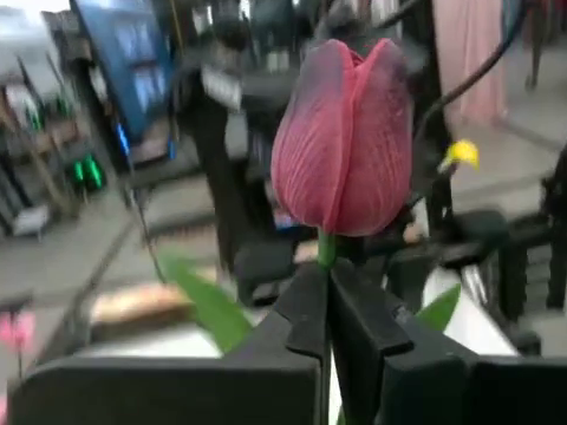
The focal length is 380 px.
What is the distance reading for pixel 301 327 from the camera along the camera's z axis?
0.07 metres

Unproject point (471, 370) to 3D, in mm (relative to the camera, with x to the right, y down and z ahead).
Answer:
(18, 15, 36)

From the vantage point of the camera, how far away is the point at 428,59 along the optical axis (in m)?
0.55

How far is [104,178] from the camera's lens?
4.88 meters

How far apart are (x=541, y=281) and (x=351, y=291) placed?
80.6 cm

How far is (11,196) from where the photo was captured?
421.5cm

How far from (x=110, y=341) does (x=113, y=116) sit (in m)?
0.68

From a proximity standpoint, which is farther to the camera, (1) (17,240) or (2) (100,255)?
(1) (17,240)

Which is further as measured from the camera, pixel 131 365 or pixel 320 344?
pixel 320 344

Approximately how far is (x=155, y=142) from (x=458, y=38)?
325.0 cm

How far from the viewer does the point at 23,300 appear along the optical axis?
3.02 m

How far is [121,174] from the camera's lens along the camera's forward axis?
4.354ft

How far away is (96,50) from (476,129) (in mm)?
3634

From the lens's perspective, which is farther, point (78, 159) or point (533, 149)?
point (78, 159)

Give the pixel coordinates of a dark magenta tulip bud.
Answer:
(343, 135)

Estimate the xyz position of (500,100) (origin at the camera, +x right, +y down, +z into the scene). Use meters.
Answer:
(2.078, -1.070, 3.598)

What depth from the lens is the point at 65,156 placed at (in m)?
4.61

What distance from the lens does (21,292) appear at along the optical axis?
3.16 meters
